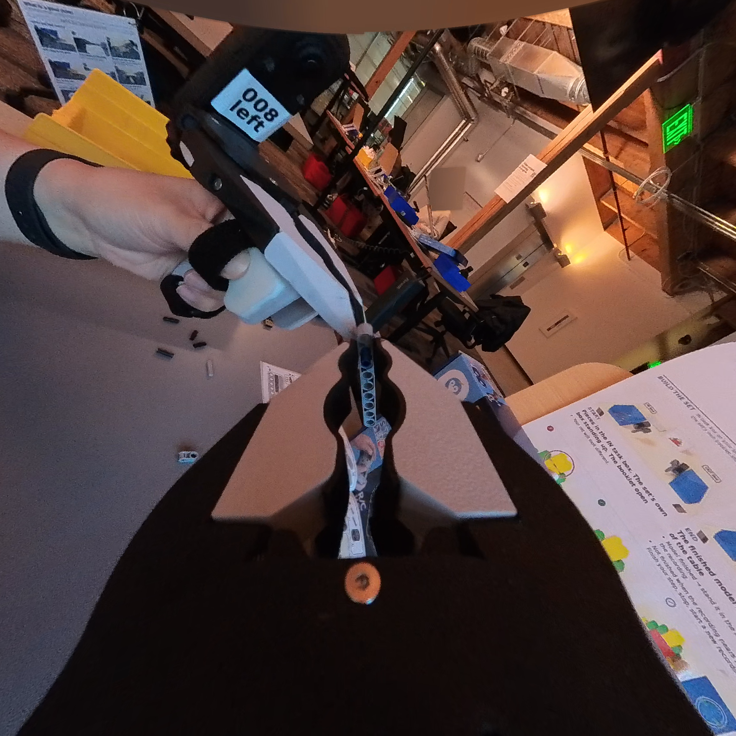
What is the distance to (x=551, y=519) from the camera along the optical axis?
0.207ft

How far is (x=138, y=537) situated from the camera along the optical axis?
0.060 meters

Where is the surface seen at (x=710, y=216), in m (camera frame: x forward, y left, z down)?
(3.277, -3.635, -1.613)

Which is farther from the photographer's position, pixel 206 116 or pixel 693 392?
pixel 693 392

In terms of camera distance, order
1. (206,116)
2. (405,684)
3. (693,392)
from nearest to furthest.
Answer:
(405,684) < (206,116) < (693,392)

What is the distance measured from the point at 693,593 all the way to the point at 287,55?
500 mm

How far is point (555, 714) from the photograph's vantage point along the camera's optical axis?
38 millimetres

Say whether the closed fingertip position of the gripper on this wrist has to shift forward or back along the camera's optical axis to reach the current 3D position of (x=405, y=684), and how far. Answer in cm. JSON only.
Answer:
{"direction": "back", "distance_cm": 11.3}

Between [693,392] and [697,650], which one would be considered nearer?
[697,650]

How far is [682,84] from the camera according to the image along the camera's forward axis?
267.7 cm

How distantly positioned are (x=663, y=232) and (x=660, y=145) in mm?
1651

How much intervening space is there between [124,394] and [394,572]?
339 millimetres

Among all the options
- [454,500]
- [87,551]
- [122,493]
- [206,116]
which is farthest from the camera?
[122,493]

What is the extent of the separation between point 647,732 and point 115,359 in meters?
0.397

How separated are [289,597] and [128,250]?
0.736 feet

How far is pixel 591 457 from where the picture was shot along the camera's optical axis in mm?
341

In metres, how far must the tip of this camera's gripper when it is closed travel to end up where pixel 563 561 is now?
0.114

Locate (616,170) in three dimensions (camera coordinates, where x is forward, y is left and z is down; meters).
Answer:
(4.063, -3.276, -2.605)

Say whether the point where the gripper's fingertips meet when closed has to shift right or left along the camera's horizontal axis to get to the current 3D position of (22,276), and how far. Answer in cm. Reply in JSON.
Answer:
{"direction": "left", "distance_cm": 32.7}

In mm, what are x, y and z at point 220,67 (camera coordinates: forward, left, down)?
(167, 79, -162)

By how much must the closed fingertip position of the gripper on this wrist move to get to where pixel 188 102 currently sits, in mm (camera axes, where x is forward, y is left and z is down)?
(27, 103, -141)

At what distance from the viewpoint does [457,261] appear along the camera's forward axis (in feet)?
7.962

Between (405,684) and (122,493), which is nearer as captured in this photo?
(405,684)

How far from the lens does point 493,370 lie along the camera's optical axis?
4957mm

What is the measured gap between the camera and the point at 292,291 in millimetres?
163

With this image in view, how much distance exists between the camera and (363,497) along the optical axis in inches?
15.63

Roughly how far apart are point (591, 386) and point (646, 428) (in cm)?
6.6
